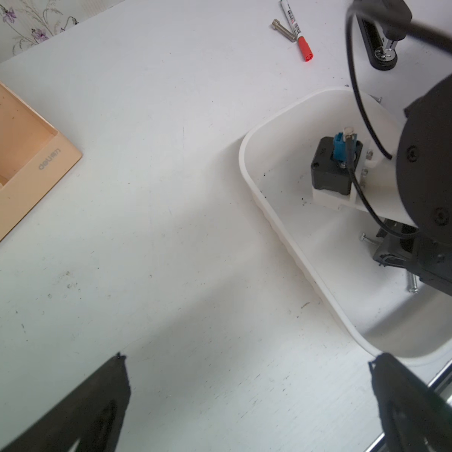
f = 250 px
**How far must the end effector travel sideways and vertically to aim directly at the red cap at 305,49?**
Right by 0.080 m, up by 0.134 m.

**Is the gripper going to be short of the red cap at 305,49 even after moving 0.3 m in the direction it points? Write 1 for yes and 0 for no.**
1

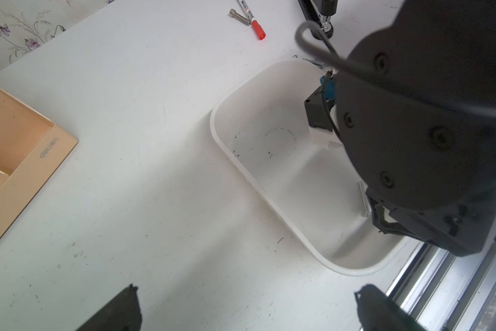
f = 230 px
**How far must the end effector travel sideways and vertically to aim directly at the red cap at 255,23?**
Right by 0.009 m, up by 0.123 m.

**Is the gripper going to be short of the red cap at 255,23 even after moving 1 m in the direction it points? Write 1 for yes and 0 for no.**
0

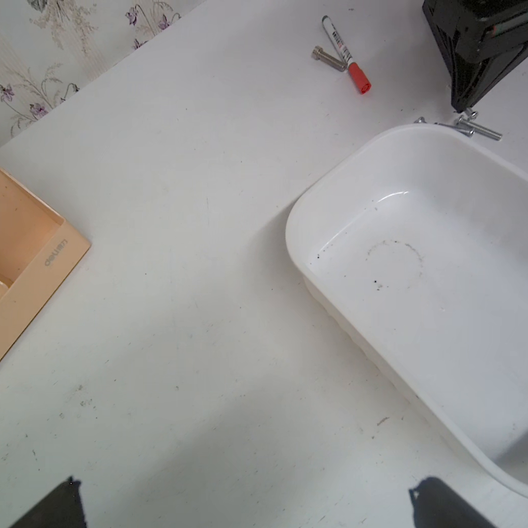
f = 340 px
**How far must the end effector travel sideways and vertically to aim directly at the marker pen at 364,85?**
Right by 0.126 m, up by 0.116 m.

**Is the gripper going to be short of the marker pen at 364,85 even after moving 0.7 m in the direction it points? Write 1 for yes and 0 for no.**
0

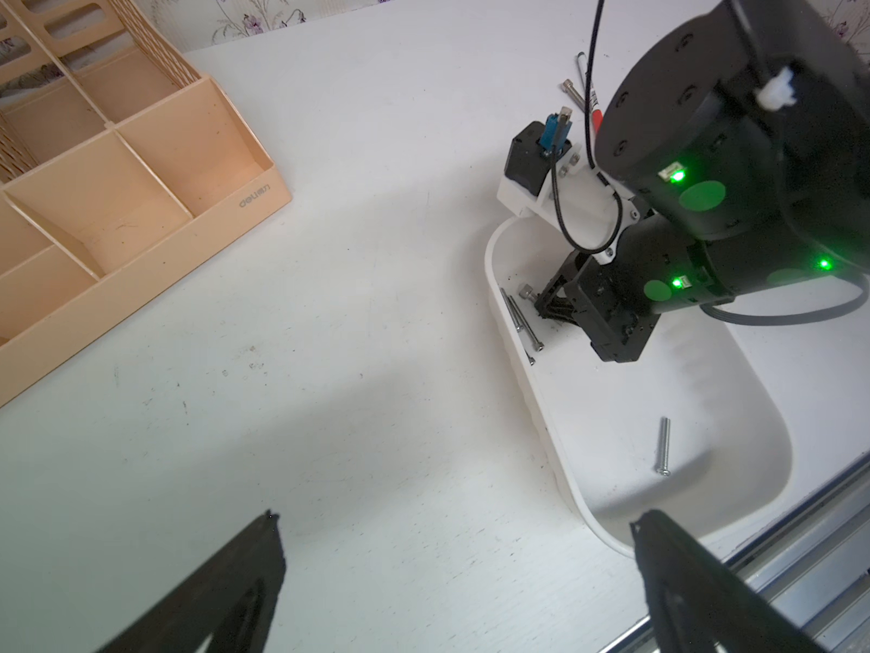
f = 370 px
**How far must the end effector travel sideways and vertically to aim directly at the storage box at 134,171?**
Left by 0.272 m, up by 0.056 m.

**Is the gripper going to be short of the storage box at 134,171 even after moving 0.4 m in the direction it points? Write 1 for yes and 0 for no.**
0

